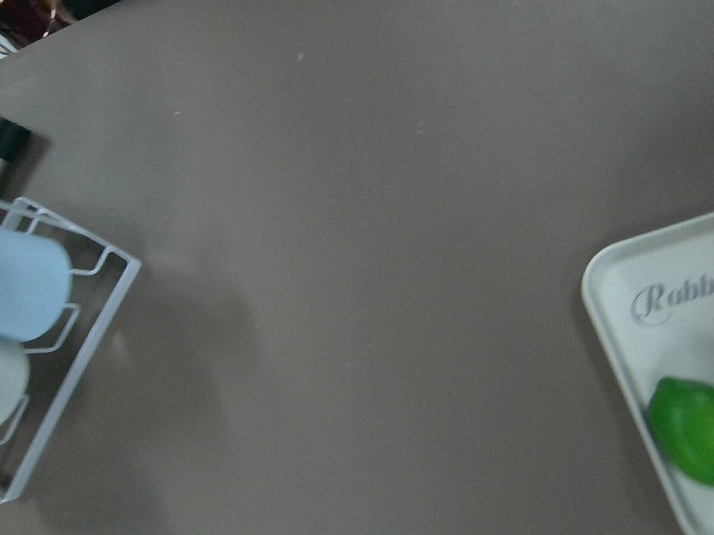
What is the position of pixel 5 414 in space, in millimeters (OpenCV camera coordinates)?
(-231, 94, 338)

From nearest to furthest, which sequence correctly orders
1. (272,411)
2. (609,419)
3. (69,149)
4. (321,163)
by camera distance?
(609,419), (272,411), (321,163), (69,149)

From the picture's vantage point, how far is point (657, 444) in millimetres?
338

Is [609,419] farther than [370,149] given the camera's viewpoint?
No

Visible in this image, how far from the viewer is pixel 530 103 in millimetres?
398

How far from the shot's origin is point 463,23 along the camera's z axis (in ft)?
1.374

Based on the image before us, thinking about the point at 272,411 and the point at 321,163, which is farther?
the point at 321,163

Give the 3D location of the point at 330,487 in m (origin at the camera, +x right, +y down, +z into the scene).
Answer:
(-0.019, 0.158, 0.377)

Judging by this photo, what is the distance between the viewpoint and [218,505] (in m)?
0.389

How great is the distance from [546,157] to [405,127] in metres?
0.110

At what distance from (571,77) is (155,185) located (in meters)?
0.347

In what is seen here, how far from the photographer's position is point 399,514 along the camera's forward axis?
36.6 centimetres

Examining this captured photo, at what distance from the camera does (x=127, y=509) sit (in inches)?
15.76

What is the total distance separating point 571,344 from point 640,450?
0.266 ft

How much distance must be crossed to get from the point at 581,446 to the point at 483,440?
65mm

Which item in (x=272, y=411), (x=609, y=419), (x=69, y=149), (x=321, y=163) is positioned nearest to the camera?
(x=609, y=419)

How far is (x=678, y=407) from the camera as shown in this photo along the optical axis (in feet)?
1.025

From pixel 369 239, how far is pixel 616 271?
0.179 metres

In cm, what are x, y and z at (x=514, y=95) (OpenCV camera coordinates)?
(12.2, -13.6, 40.1)

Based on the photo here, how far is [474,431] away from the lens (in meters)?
0.366

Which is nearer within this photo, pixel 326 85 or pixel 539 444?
pixel 539 444

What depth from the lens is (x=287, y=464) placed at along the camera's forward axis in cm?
38.5

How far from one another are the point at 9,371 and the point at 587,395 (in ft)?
1.270
